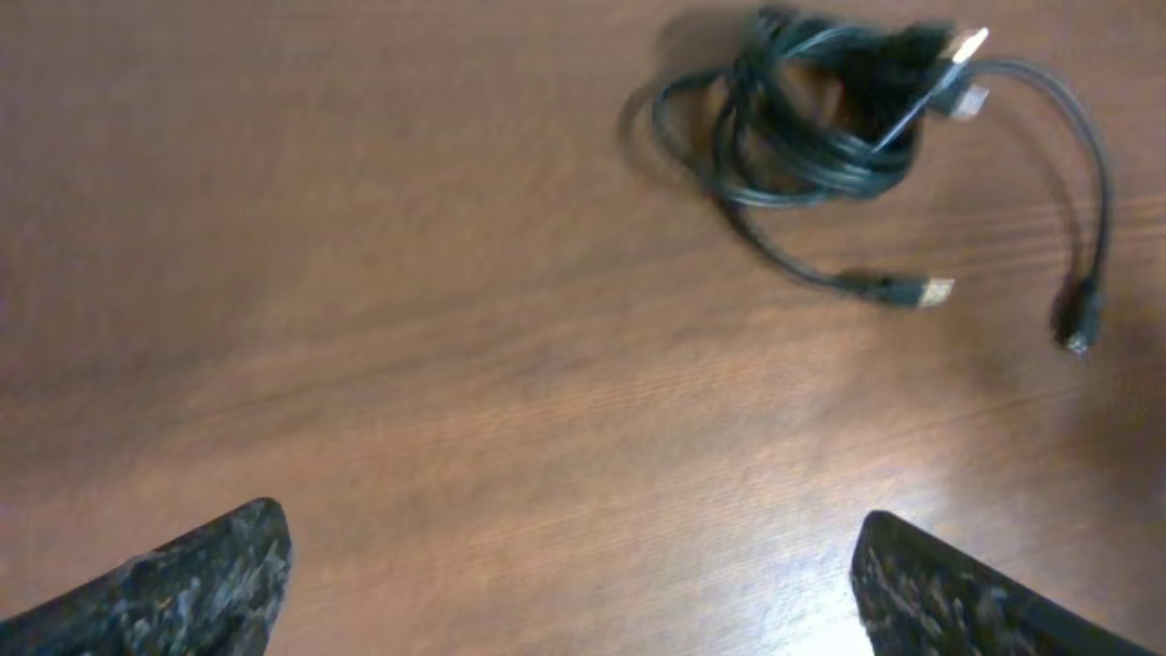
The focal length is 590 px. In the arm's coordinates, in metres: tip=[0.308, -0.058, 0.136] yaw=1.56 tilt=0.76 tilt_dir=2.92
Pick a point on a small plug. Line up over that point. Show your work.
Small plug: at (1079, 316)
Where the gripper would land: (508, 514)
Offset right in the image ≈ 0.309 m
Offset up in the image ≈ 0.106 m
Image right, in the arm's axes = (cos(yaw), sin(yaw)) = (cos(1.56), sin(1.56)) = (0.011, 1.000)
Image up, in the arm's axes = (-sin(yaw), cos(yaw)) = (-1.000, 0.011)
Move = offset right × image right + offset up × image up = 0.309 × (0.011, 1.000) + 0.106 × (-1.000, 0.011) = (-0.103, 0.310) m
Target = tip + move = (0.308, -0.058) + (-0.103, 0.310) = (0.205, 0.252) m
Distance to move = √((-0.103)² + 0.310²) = 0.327 m
Lined up already (within 0.02 m)? 0.327 ≥ 0.02, so no
